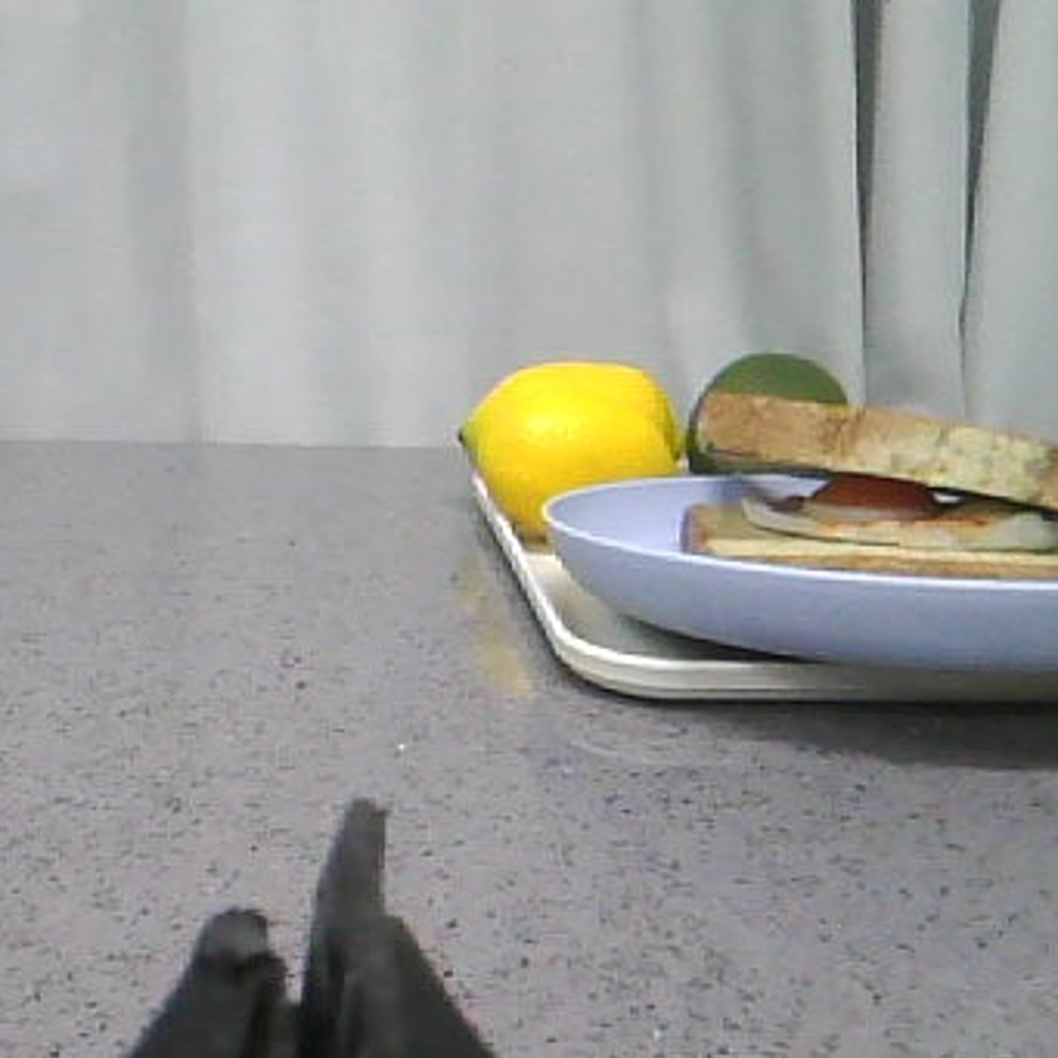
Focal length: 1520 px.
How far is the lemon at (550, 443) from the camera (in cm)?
62.1
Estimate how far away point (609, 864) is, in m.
0.35
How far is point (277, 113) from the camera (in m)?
0.72
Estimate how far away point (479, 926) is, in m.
0.33
